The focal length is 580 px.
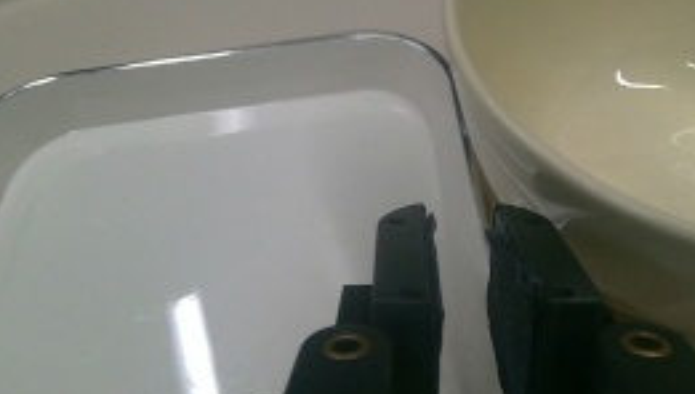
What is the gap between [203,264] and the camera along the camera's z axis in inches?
6.66

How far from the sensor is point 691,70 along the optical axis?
6.60 inches

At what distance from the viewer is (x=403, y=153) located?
0.180 m

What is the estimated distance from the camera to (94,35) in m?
0.245

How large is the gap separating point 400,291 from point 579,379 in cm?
2.6

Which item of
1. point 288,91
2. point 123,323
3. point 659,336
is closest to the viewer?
point 659,336

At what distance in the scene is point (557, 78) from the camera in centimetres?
16.8

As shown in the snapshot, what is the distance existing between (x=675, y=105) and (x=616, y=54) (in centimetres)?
2.4

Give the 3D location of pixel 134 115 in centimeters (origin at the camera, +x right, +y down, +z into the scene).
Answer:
(-7.3, -2.8, 21.2)

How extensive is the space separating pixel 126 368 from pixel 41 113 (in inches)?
4.29

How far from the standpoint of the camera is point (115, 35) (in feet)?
0.796

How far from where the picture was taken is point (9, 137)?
0.690ft

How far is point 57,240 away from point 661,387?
0.575 feet

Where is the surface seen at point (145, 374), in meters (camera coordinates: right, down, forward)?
(-0.049, 0.043, 0.145)

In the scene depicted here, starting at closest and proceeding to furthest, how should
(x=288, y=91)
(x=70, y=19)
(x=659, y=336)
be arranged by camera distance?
(x=659, y=336), (x=288, y=91), (x=70, y=19)

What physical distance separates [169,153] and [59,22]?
3.91 inches

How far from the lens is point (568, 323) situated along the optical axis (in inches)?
2.77

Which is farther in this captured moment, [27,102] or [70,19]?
[70,19]

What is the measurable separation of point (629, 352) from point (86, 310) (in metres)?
0.148

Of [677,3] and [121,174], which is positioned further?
[121,174]

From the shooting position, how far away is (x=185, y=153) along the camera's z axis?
0.198 m

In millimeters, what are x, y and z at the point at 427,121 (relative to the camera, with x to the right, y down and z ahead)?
(26, -24, 186)

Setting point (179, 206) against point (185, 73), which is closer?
point (179, 206)
